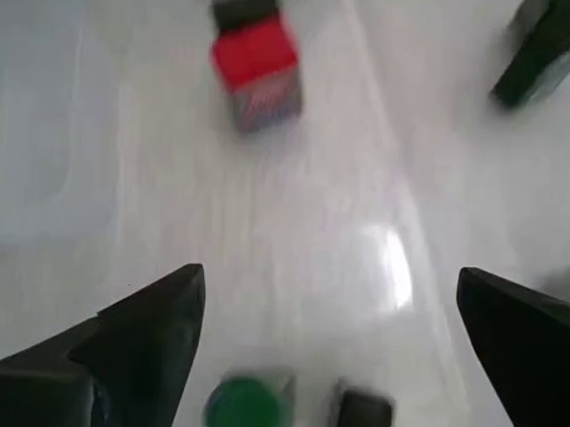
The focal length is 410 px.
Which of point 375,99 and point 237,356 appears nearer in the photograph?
point 237,356

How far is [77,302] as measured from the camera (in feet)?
1.133

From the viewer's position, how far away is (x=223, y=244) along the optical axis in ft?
1.146

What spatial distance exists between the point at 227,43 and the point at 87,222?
199 mm

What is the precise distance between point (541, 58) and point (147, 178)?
354 mm

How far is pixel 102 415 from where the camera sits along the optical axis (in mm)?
62

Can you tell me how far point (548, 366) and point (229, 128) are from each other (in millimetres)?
344

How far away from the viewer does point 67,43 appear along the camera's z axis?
16.91 inches

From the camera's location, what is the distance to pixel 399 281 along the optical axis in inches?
12.89

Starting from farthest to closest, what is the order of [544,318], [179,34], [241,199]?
1. [179,34]
2. [241,199]
3. [544,318]

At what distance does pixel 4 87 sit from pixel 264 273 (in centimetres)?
33.3

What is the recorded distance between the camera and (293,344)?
32.0 cm

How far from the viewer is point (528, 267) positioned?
12.68 inches

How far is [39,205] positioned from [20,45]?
18.8 centimetres

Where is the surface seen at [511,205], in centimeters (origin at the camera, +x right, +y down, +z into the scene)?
(19.3, -0.6, 33.8)

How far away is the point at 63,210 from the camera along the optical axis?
1.219 feet

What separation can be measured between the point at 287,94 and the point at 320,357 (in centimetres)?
21.9

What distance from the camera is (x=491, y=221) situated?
33.6cm

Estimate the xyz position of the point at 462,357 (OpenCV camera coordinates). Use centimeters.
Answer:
(13.6, 11.1, 30.6)

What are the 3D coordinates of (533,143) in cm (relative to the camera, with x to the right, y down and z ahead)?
(22.2, -6.3, 35.4)

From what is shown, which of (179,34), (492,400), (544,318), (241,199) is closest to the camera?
(544,318)

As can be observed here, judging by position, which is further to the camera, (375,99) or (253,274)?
(375,99)

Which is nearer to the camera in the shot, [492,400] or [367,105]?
[492,400]
